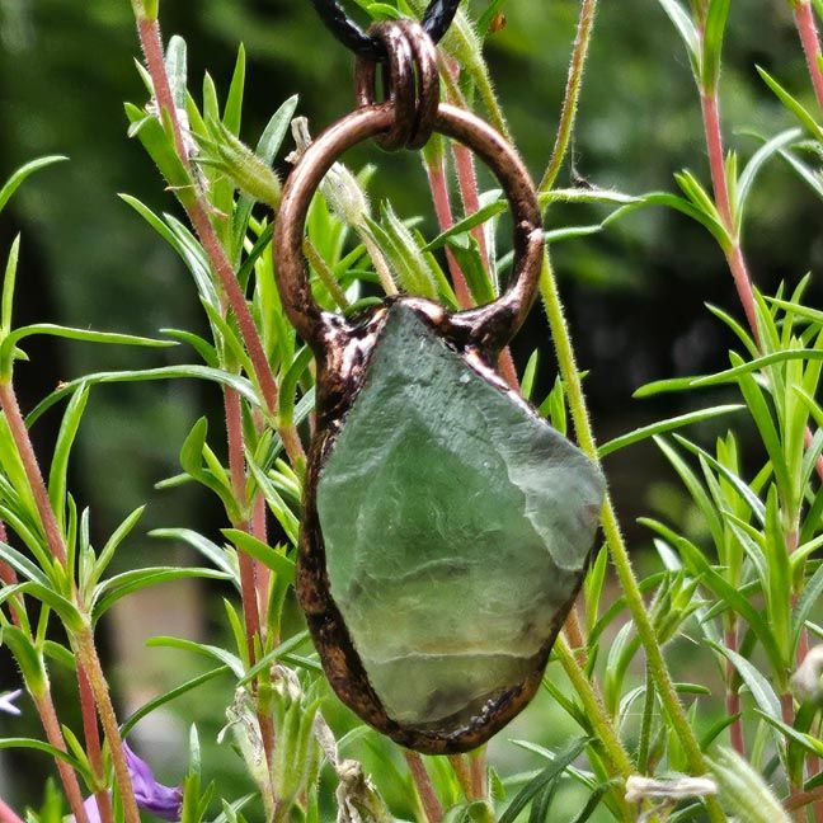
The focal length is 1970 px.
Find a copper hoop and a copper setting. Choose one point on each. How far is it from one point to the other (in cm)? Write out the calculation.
Copper hoop: at (375, 123), depth ≈ 14.0 cm
Copper setting: at (365, 332), depth ≈ 13.7 cm
Offset in the image plane ≈ 1.5 cm
Depth offset = 14.0 - 13.7 = 0.3 cm
Distance = √(offset in the image plane² + depth offset²) = √(1.5² + 0.3²) = 1.5 cm
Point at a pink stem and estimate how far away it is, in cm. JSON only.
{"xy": [210, 240], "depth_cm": 16.1}
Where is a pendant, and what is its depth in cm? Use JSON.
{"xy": [432, 462], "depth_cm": 13.4}
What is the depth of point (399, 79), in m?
0.14
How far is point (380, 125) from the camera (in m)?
0.14
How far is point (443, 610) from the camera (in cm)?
13.4
